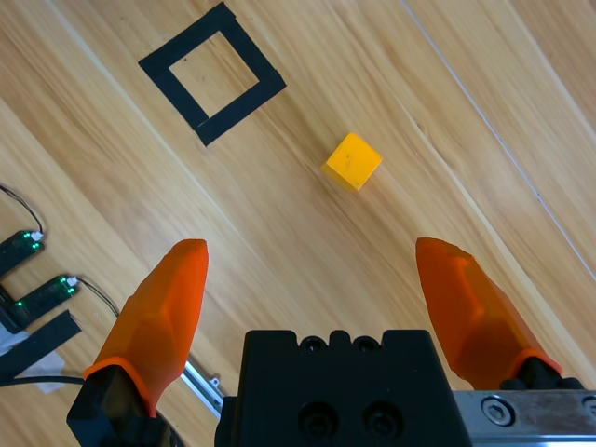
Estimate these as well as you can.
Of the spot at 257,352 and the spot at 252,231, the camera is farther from the spot at 252,231.
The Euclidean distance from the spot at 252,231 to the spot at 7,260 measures 223 mm.
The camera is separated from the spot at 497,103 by 398 mm.
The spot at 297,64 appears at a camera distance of 368 mm.
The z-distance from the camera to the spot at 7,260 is 327 mm.
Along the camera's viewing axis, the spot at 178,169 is 356 mm out.
